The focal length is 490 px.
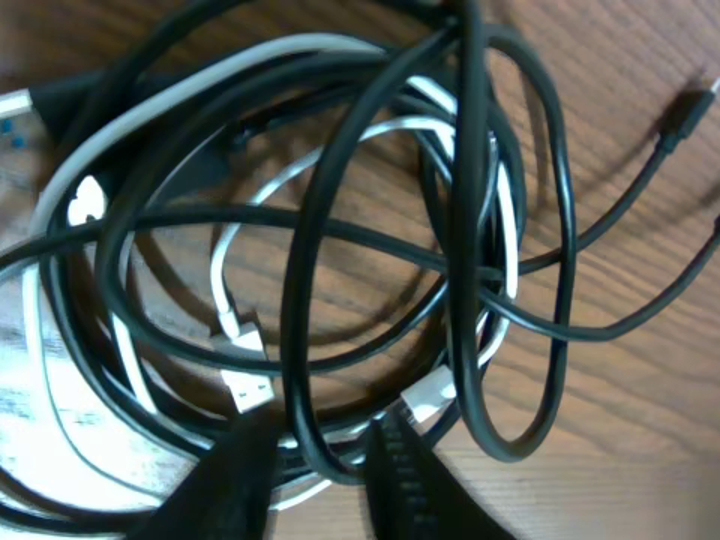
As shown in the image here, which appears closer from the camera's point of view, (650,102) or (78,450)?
(78,450)

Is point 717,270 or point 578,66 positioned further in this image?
point 717,270

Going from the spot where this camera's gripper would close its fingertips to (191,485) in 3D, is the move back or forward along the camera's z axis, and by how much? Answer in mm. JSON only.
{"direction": "back", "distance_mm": 32}

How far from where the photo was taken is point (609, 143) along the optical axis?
183 mm

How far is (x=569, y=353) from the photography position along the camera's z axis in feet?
0.72

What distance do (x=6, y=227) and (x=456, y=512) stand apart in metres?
0.11

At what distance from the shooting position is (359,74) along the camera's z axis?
110 millimetres

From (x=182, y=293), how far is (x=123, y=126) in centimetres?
4.9

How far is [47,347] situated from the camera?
11.4 centimetres

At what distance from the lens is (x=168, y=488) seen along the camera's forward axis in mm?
146

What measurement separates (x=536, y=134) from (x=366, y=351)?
0.09 metres

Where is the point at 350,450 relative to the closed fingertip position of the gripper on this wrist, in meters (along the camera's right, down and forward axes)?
(0.005, 0.025, 0.065)

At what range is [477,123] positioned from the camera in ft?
0.30

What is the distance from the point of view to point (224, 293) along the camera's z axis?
0.13 metres

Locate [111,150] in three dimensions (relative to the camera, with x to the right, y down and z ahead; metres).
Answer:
(-0.051, -0.024, 0.095)

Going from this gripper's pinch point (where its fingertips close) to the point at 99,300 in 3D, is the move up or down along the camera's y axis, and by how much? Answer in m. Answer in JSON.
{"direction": "up", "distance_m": 0.026}

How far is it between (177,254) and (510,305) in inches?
3.95

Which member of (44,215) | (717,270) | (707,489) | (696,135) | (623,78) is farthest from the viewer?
(707,489)

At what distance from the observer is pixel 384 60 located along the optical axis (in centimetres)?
10.9

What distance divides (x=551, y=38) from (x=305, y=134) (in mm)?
86

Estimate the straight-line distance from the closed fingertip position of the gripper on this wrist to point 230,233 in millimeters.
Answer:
58

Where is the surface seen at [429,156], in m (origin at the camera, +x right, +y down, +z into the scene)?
(0.019, -0.032, 0.141)

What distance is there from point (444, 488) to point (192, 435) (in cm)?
8.7

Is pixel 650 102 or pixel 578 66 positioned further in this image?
pixel 650 102

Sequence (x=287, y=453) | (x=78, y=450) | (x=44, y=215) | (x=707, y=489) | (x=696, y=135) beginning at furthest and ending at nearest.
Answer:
(x=707, y=489) → (x=696, y=135) → (x=287, y=453) → (x=78, y=450) → (x=44, y=215)

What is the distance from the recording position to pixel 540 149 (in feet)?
0.55

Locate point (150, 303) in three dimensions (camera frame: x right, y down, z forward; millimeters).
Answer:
(-55, 9, 123)
